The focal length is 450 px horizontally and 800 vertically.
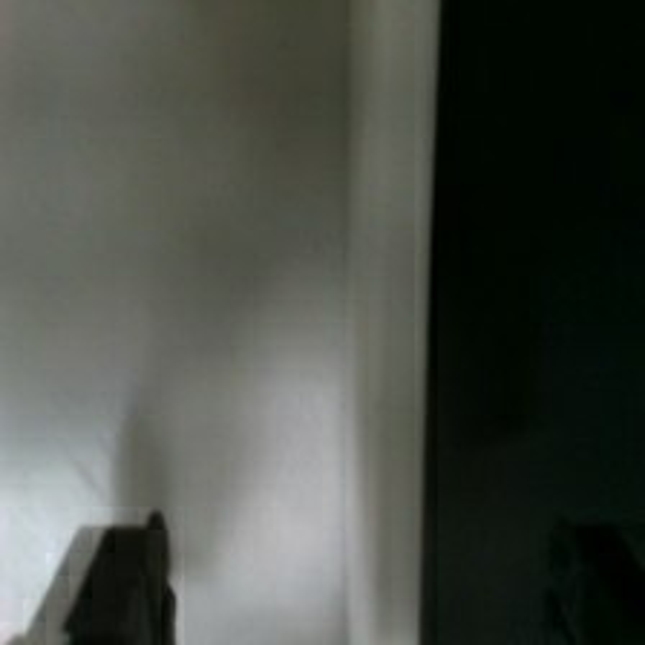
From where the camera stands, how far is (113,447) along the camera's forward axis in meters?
0.077

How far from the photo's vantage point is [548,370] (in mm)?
85

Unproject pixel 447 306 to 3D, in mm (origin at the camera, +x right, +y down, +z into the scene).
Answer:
(21, -1, 81)

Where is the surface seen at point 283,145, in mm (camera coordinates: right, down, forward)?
(-8, -18, 83)

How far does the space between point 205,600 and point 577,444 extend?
0.252ft

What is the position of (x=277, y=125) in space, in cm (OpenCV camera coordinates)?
(-0.9, -2.0, 8.3)

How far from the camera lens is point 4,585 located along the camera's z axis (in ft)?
0.296

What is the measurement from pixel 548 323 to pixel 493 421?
1.4 cm

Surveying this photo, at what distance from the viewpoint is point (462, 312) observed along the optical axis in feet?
0.267

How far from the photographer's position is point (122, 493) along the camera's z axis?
7.9 cm

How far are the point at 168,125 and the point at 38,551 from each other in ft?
0.175

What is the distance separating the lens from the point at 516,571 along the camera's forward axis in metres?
0.091

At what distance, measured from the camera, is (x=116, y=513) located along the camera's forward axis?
7.9cm

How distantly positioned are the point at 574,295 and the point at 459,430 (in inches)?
0.99

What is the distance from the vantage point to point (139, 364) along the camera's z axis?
83 mm

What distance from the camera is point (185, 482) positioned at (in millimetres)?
91

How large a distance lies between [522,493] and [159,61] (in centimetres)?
8.1

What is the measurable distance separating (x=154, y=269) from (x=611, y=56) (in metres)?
0.091
